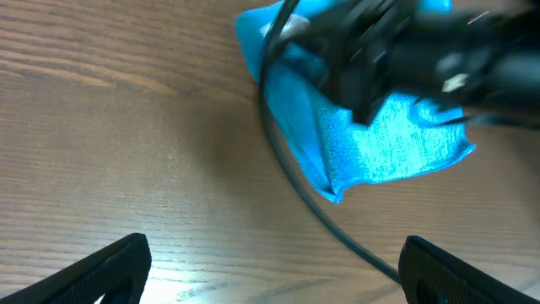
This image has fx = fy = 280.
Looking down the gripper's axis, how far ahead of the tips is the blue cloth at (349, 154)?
19.9 centimeters

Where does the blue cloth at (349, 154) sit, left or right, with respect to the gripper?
right

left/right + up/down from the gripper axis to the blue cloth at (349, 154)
8.5 centimeters right / 6.3 centimeters down

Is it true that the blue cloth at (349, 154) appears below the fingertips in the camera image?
no

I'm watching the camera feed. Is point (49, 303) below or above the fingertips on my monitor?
below

